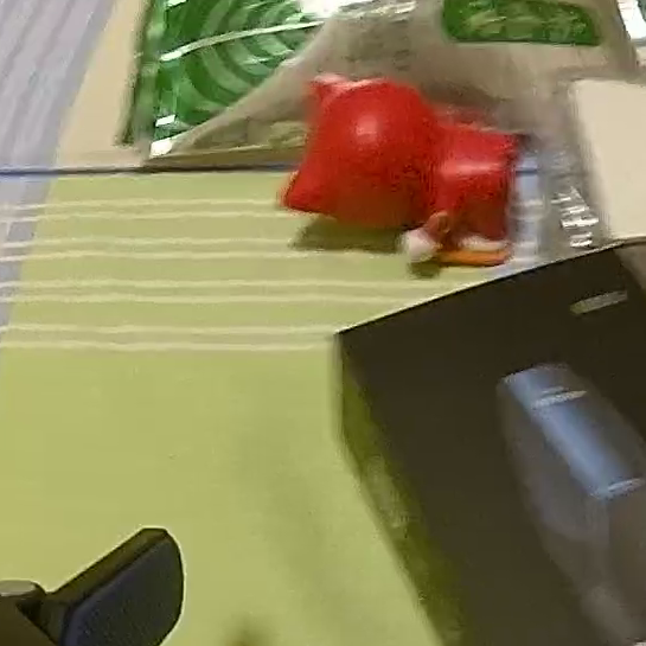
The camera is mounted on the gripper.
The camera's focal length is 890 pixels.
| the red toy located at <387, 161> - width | 1.5 in |
